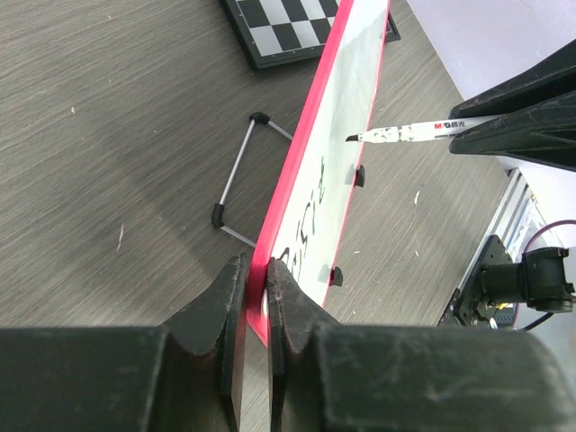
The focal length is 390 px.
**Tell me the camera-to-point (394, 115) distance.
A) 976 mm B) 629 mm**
B)

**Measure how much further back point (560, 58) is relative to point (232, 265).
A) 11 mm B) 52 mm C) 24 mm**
B)

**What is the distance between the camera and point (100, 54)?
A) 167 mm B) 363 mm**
B)

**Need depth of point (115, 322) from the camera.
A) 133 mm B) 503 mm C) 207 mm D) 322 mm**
D)

